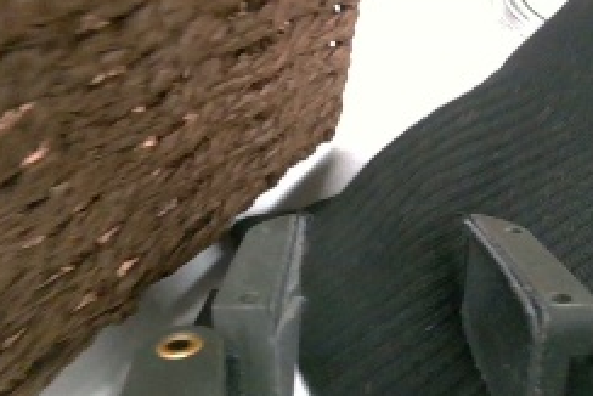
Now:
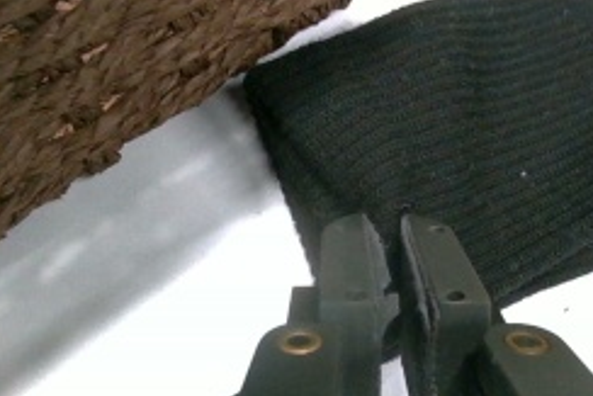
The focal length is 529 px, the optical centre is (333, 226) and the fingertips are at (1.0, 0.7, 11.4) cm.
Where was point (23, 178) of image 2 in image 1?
[54, 344]
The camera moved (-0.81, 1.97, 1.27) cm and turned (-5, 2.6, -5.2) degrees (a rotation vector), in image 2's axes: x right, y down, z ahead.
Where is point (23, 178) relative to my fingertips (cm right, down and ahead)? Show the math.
Same point in image 1: (54, 344)
Lens distortion: small
With the camera's turn undone = (54, 344) rotated by (5, -2.6, 5.2) degrees = (19, 272)
Disparity in y = 272 - 178 = 94 px
Pixels from centre = 272 - 226 = 46 px
Depth = (focal length * move down - pixels from centre * move ahead) / disparity = (529 * 1.97 - 46 * 1.27) / 94 = (1042.13 - 58.42) / 94 = 983.71 / 94 = 10.5 cm
Right of the camera = (x - centre x) * depth / focal length = (23 - 333) * 10.5 / 529 = -6.2 cm
Down from the camera = (y - centre y) * depth / focal length = (178 - 226) * 10.5 / 529 = -1.0 cm
From the fingertips = (right, down, depth) - fingertips = (-6.2, -1.0, 10.5) - (1.0, 0.7, 11.4) = (-7.2, -1.7, -0.9) cm
Is that point where the fingertips would close? no
